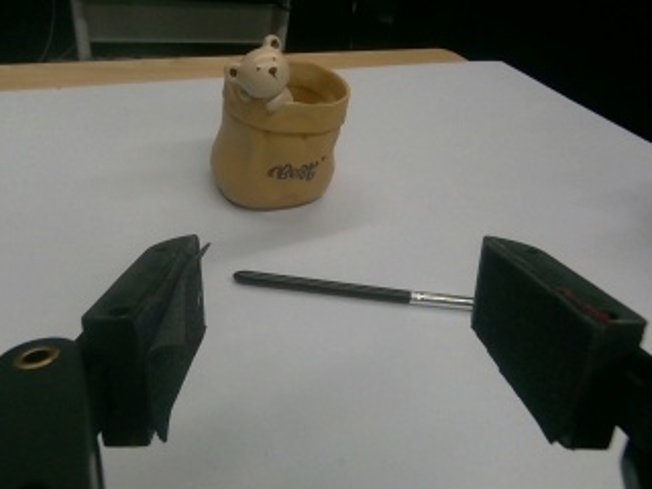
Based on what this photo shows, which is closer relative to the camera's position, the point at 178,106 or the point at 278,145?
the point at 278,145

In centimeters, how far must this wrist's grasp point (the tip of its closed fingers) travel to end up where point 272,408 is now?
10.7

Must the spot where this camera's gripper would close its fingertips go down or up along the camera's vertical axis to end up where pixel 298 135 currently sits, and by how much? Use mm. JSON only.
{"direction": "up", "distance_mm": 73}

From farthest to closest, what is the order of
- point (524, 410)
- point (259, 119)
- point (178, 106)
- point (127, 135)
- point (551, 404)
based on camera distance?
point (178, 106) → point (127, 135) → point (259, 119) → point (524, 410) → point (551, 404)

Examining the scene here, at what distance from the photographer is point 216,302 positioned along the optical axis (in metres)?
0.230

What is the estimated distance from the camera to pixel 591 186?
432 mm

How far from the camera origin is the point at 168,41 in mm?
1580

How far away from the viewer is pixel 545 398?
0.264 ft

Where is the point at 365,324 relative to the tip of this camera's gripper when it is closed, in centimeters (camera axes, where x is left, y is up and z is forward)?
(-1.9, -3.6, 13.0)

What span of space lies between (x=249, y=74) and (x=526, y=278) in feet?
0.623

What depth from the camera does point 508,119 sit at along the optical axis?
1.675 ft

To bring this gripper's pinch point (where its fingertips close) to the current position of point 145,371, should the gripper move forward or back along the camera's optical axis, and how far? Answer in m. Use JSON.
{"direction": "back", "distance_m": 0.052}

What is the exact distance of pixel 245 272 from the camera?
0.807 feet

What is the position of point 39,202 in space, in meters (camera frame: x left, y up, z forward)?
(0.171, 0.025, 0.253)

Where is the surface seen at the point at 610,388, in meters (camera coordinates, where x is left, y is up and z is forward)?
(-0.045, -0.023, 0.073)

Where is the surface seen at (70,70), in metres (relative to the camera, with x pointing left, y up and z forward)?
(0.256, 0.174, 0.424)

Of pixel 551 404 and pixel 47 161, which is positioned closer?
pixel 551 404

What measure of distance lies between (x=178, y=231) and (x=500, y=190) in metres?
0.272

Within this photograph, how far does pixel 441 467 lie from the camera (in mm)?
194

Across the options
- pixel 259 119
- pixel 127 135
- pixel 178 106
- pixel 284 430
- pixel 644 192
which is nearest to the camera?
pixel 284 430

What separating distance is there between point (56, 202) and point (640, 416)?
0.940 ft

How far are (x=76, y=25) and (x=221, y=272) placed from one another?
1.535m

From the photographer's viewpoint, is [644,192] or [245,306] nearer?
[245,306]

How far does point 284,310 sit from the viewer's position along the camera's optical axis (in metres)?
0.238

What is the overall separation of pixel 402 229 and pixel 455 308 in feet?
0.235

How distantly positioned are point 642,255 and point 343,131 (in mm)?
262

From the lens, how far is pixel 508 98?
1.833 ft
